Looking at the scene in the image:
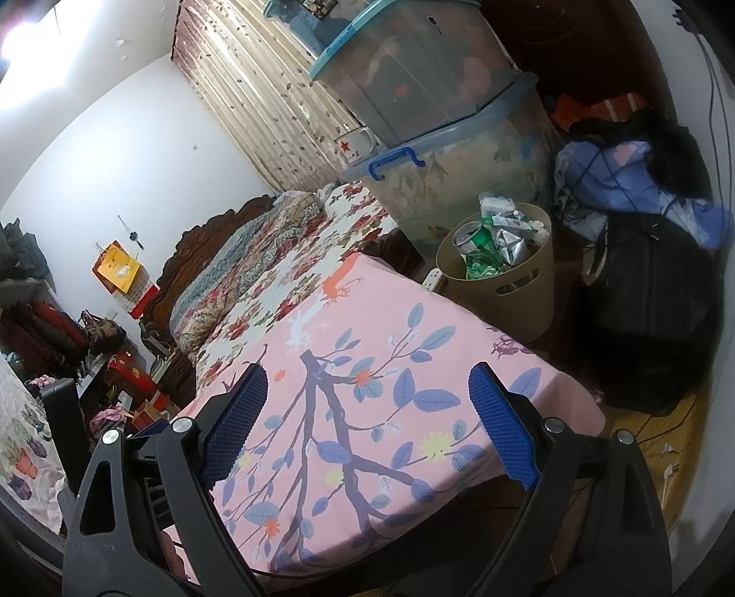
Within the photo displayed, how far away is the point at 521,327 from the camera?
1.439 ft

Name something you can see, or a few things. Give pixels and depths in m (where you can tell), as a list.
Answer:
- beige waste basket [510,294]: 0.390 m
- black bag [653,312]
- can [466,237]: 0.393 m

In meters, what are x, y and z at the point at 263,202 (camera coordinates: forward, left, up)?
(2.553, 1.012, 0.912)

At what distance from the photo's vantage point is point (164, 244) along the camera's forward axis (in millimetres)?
2068

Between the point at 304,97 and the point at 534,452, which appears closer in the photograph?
the point at 534,452

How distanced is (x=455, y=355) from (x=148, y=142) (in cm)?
307.3

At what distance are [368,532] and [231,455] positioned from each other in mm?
202

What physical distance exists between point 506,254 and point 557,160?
456 mm

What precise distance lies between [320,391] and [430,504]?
237mm

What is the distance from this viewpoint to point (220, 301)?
1568mm

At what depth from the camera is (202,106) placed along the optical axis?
2.03 m

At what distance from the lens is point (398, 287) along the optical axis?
0.47m

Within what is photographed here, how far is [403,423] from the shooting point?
0.27 metres

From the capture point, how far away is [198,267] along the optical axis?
2.22 meters

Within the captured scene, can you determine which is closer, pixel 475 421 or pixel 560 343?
pixel 475 421

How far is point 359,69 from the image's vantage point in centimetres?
49.7

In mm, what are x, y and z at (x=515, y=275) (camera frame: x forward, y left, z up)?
(366, -213, 28)

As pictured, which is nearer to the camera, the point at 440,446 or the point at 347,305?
the point at 440,446
